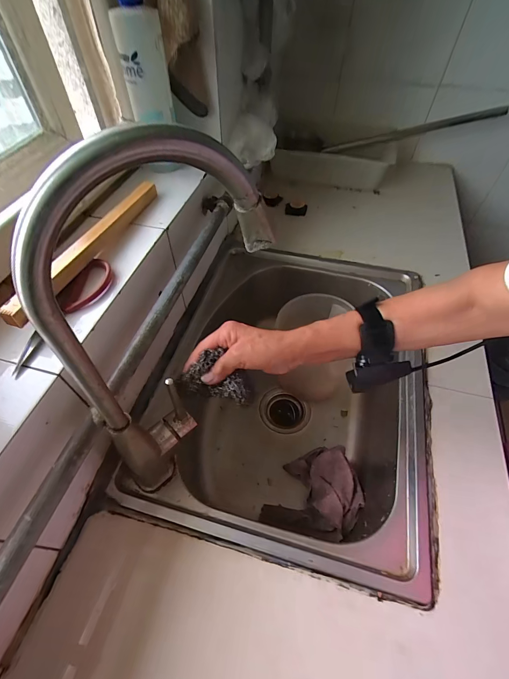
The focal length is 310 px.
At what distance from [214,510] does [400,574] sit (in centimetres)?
22.6

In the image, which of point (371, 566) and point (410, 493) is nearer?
point (371, 566)

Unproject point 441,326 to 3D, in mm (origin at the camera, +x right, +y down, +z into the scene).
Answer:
(203, -11, 348)

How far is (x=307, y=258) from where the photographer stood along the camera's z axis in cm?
67.7

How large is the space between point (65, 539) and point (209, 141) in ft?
1.417

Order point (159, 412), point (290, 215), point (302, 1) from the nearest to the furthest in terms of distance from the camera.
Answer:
point (159, 412) → point (302, 1) → point (290, 215)

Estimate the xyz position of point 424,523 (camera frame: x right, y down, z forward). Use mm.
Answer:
(206, 226, 368)

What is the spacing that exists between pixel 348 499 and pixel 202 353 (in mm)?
351

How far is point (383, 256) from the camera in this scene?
2.817 ft

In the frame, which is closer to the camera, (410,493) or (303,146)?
(410,493)

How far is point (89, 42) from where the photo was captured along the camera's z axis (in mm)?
463

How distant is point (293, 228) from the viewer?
0.815m

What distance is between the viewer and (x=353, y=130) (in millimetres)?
857

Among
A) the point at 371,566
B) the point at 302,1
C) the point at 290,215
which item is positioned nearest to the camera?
the point at 371,566

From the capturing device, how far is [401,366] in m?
0.379

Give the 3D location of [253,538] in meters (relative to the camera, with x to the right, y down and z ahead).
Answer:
(-0.001, 0.238, 0.353)

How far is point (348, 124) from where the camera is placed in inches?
32.86

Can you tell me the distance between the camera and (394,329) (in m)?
0.350

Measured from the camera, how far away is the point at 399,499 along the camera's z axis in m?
0.389

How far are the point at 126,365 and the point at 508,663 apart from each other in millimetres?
494

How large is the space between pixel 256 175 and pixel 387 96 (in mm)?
372

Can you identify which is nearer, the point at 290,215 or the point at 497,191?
the point at 290,215

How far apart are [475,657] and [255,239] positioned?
463 millimetres
